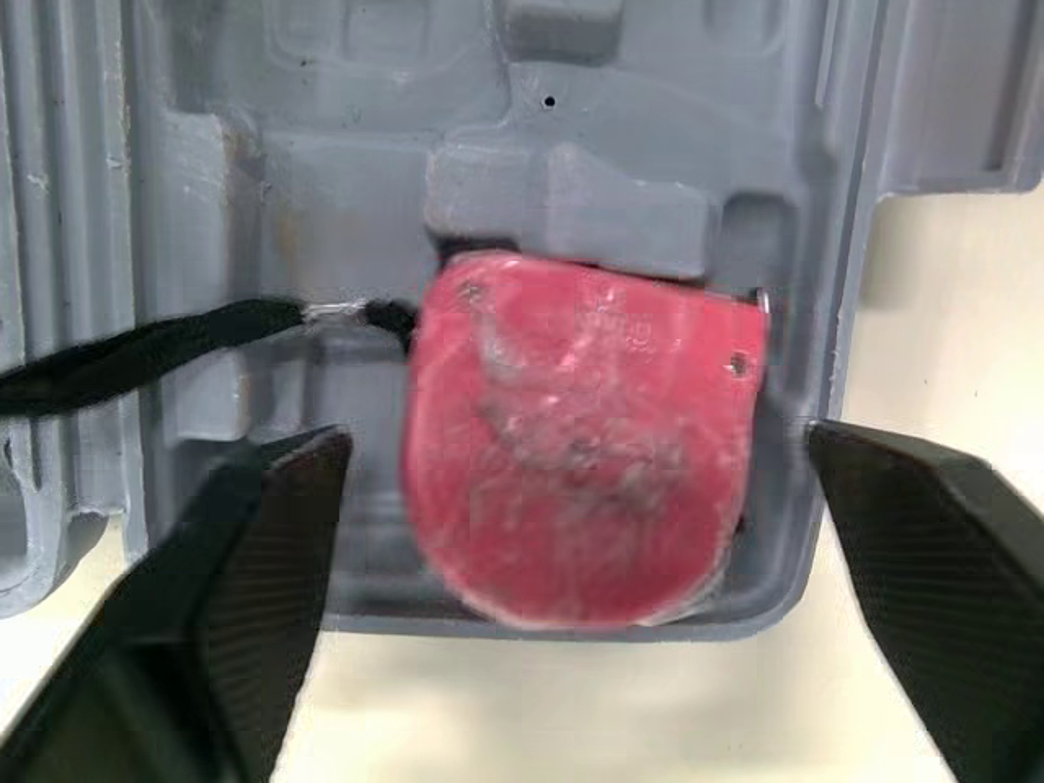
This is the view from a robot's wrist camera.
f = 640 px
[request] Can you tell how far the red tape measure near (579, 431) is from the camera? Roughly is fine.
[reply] around 10 centimetres
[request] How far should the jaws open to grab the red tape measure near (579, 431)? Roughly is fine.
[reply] around 5 centimetres
